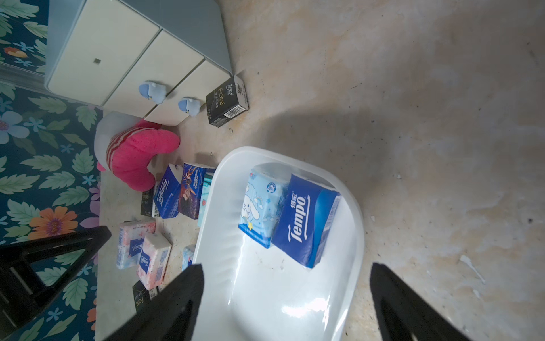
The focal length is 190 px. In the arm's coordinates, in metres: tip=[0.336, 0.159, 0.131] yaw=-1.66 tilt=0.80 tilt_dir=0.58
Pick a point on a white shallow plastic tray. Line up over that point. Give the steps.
White shallow plastic tray: at (267, 299)
Spot straight below the gripper: (342, 234)
Offset right in the image ≈ -0.095 m
Offset up in the image ≈ -0.083 m
Image right, in the arm's axes = (cos(yaw), sin(yaw)) = (cos(-1.66), sin(-1.66)) = (-0.089, -0.996)
Image up, in the arm's axes = (-sin(yaw), cos(yaw)) = (0.996, -0.089)
Move = offset right × image right + offset up × image up = -0.095 × (-0.089, -0.996) + (-0.083) × (0.996, -0.089) = (-0.074, 0.102) m
Goal = tip + move = (0.336, 0.159) + (-0.074, 0.102) = (0.262, 0.261) m
Length of the move = √((-0.074)² + 0.102²) = 0.126 m
Lined up to begin with (within 0.02 m)? 0.126 ≥ 0.02, so no
